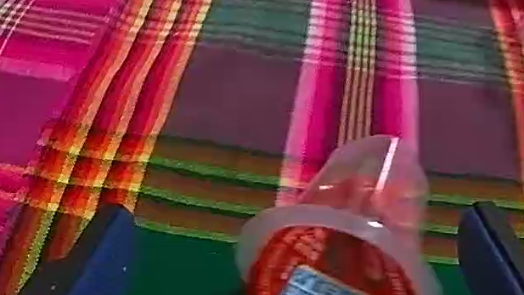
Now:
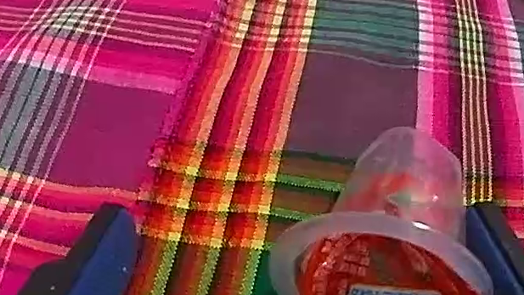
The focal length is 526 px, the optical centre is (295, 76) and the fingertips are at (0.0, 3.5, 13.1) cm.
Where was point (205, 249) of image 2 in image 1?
[79, 220]
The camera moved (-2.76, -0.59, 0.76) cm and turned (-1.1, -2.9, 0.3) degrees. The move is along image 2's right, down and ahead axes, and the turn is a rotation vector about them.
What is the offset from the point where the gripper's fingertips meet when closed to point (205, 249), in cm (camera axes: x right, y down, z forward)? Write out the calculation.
Match in image 1: (79, 220)
Lens distortion: too large to triangulate
Depth ≈ 12.0 cm
Right of the camera ≈ -2.1 cm
Down from the camera ≈ 4.1 cm
Offset = (right, down, depth) - fingertips = (-2.1, 4.1, 12.0) - (0.0, 3.5, 13.1) = (-2.1, 0.6, -1.1) cm
Between the fingers? maybe
